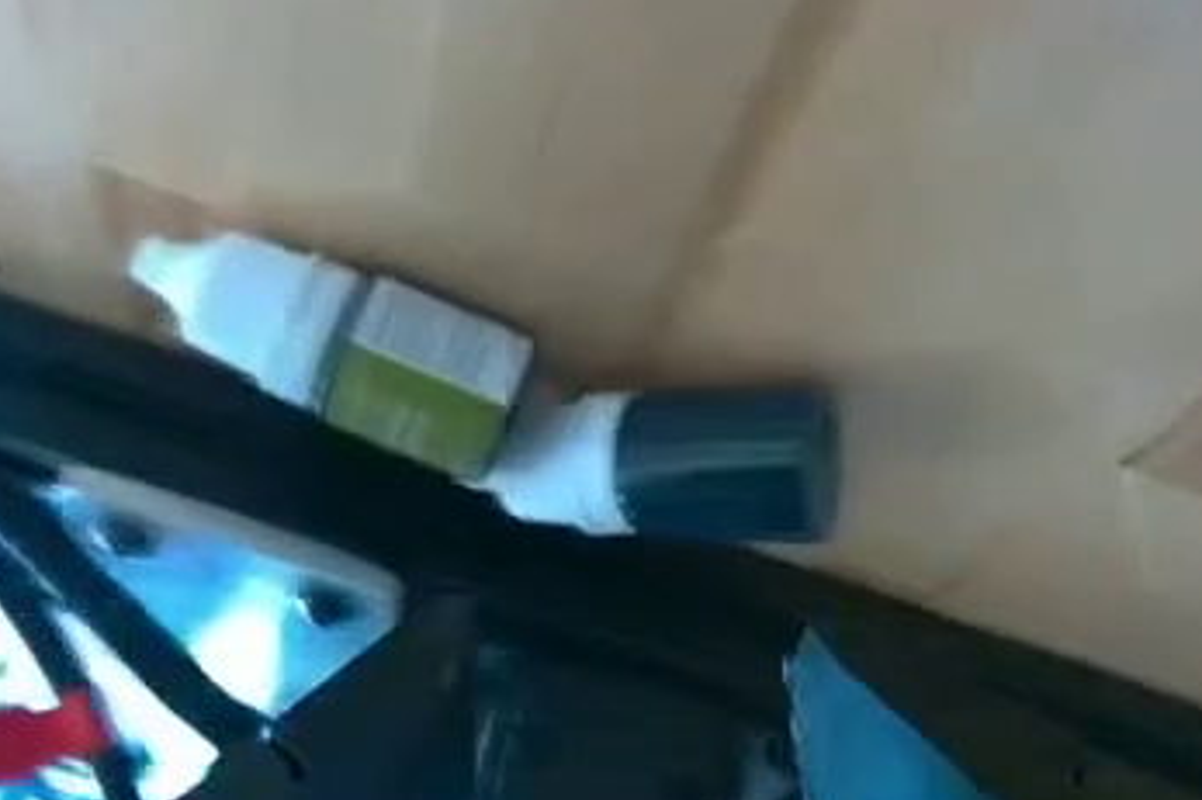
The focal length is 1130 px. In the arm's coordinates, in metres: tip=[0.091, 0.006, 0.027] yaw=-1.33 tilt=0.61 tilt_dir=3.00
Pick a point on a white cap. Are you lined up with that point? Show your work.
White cap: at (251, 292)
Going straight down, the gripper lands at: (701, 417)
Error right in the image ≈ -0.054 m
Error up in the image ≈ 0.007 m
Image right, in the arm's axes = (cos(yaw), sin(yaw)) = (cos(-1.33), sin(-1.33)) = (0.238, -0.971)
Image up, in the arm's axes = (-sin(yaw), cos(yaw)) = (0.971, 0.238)
Move = error right × image right + error up × image up = -0.054 × (0.238, -0.971) + 0.007 × (0.971, 0.238) = (-0.006, 0.054) m
Goal = tip + move = (0.091, 0.006) + (-0.006, 0.054) = (0.085, 0.060) m
Distance to move = √((-0.006)² + 0.054²) = 0.054 m
Lined up (within 0.02 m)? 0.054 ≥ 0.02, so no
